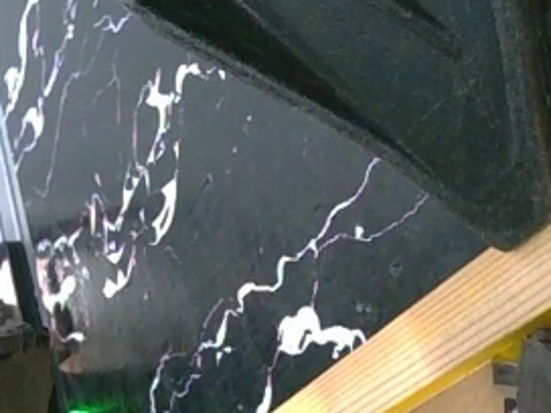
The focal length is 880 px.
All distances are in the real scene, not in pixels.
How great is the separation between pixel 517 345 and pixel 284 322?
0.097 meters

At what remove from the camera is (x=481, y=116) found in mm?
129

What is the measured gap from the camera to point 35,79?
429 millimetres

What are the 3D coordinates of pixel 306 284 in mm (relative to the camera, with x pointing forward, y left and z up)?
(231, -8, -21)

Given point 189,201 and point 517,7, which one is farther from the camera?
point 189,201

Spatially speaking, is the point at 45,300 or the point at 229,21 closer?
the point at 229,21

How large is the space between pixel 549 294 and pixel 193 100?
0.560 feet

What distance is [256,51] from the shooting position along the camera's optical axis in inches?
5.40

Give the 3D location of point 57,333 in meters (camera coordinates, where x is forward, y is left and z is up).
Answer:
(0.406, 0.099, -0.058)

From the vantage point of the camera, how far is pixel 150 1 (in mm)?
133

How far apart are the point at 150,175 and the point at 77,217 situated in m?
0.078

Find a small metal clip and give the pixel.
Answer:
(505,377)

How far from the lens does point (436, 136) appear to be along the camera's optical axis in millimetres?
135

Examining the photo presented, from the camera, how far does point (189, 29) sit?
5.28 inches

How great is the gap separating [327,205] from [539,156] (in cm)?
9.9

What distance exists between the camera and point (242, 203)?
260mm

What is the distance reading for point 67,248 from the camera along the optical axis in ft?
1.280

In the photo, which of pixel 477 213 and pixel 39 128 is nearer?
pixel 477 213
